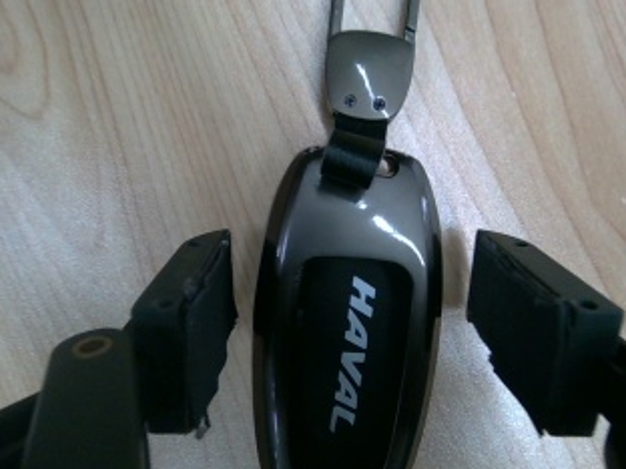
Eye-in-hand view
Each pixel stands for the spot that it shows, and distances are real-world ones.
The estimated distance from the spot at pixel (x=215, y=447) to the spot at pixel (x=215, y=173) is 71 millimetres.
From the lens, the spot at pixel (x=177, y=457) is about 112 millimetres away.
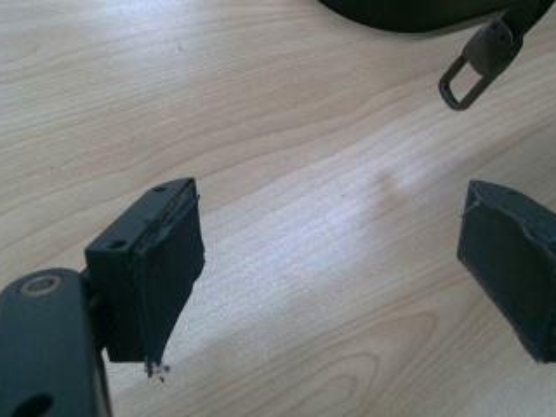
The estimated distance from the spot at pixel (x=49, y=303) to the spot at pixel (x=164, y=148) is 143 millimetres.
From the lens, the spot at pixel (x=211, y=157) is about 202 millimetres away.
